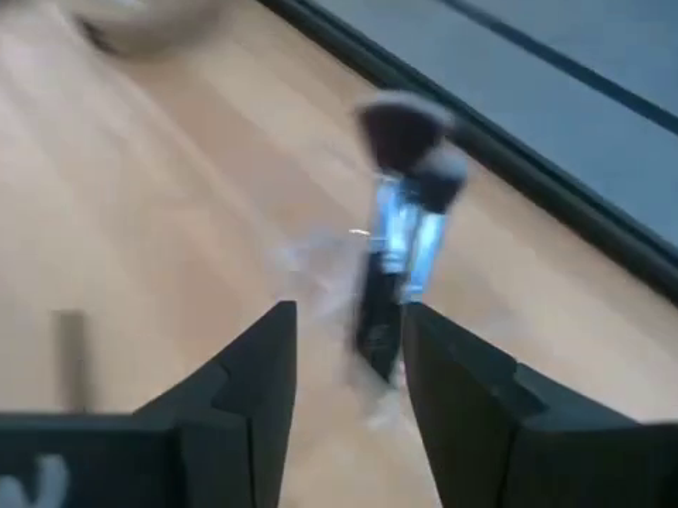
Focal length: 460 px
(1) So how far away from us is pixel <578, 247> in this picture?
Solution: Around 11.7 in
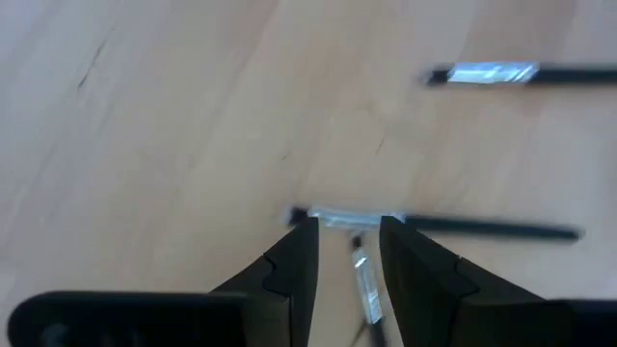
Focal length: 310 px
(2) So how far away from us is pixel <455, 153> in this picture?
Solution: Around 5.7 in
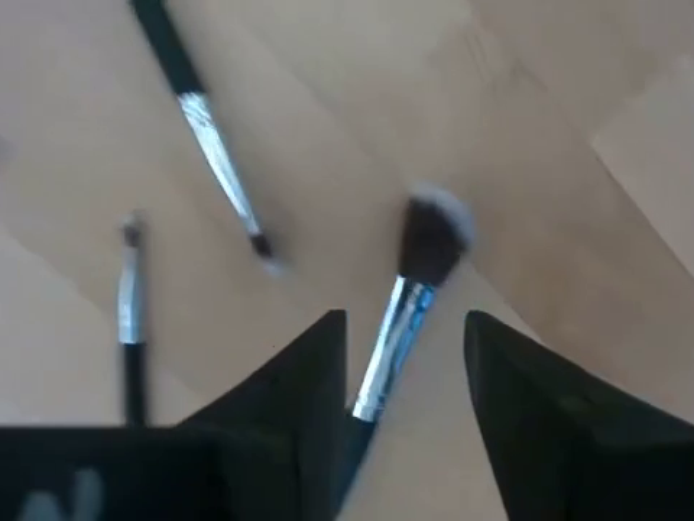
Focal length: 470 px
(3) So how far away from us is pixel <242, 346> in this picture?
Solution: Around 5.7 in
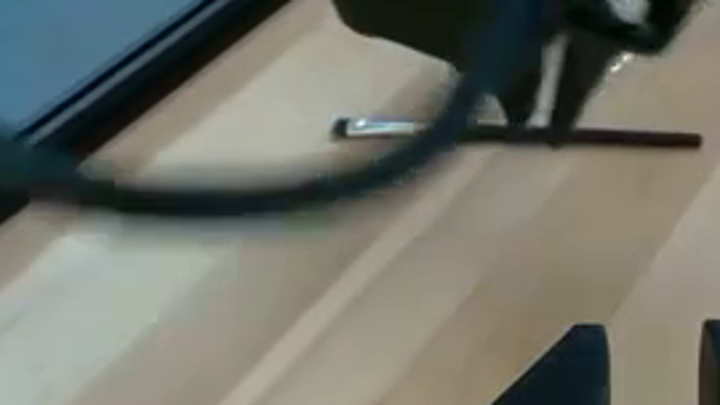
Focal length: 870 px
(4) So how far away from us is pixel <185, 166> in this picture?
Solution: Around 14.9 in
